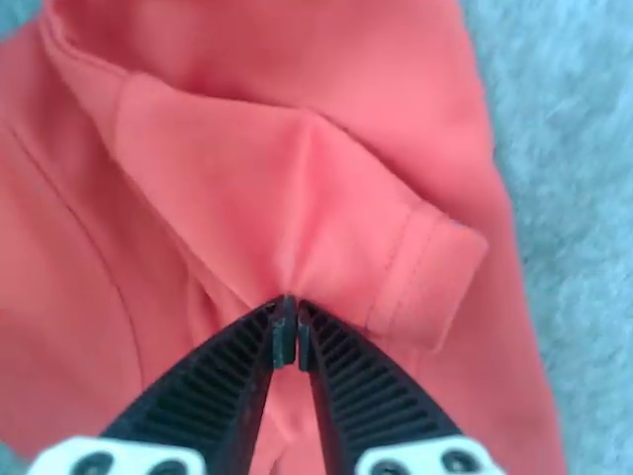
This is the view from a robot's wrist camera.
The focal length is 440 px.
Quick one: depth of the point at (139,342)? 15.4 cm.
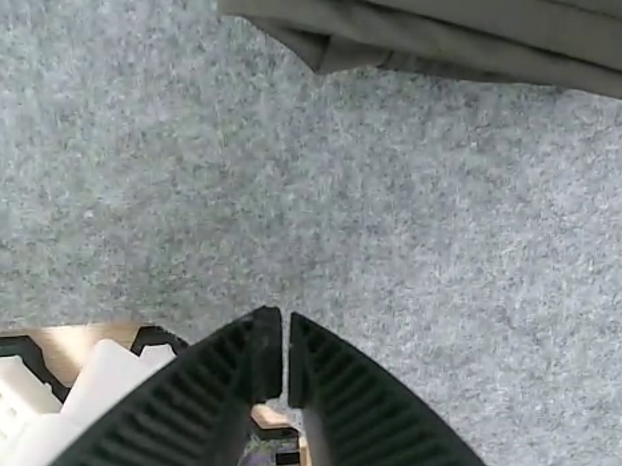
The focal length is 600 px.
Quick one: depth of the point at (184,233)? 21.6 cm.
